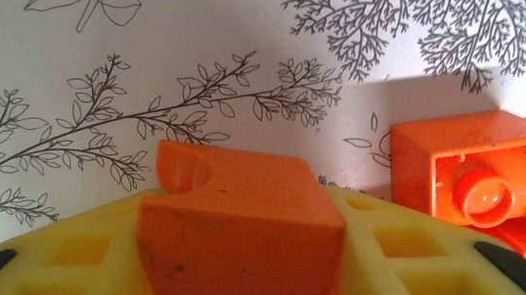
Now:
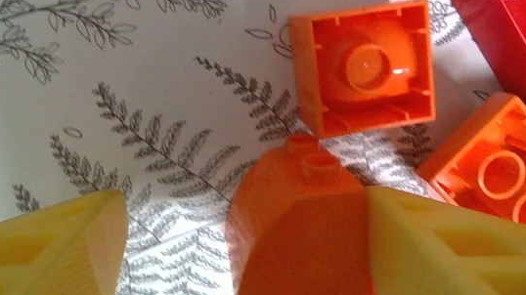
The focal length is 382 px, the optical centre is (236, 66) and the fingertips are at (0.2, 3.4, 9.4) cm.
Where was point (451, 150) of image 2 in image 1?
out of view
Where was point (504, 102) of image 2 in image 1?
out of view
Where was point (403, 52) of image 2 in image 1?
[525, 181]
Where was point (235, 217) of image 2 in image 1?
out of view
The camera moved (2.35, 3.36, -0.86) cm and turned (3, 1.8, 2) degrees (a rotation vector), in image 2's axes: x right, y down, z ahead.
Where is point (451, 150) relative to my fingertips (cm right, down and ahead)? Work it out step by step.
Match in image 1: out of view, so can't triangulate
Depth by eye ≈ 10.0 cm
Right of the camera = (x − centre x) × depth / focal length = (451 − 236) × 10.0 / 382 = 5.6 cm
Down from the camera = (y − centre y) × depth / focal length = (150 − 66) × 10.0 / 382 = 2.2 cm
From the fingertips = (right, down, depth) − fingertips = (5.6, 2.2, 10.0) − (0.2, 3.4, 9.4) = (5.4, -1.2, 0.6) cm
Between the fingers? no
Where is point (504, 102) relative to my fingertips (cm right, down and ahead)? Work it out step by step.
Match in image 1: out of view, so can't triangulate
Depth by eye ≈ 9.7 cm
Right of the camera = (x − centre x) × depth / focal length = (504 − 236) × 9.7 / 382 = 6.8 cm
Down from the camera = (y − centre y) × depth / focal length = (102 − 66) × 9.7 / 382 = 0.9 cm
From the fingertips = (right, down, depth) − fingertips = (6.8, 0.9, 9.7) − (0.2, 3.4, 9.4) = (6.6, -2.5, 0.3) cm
Between the fingers? no
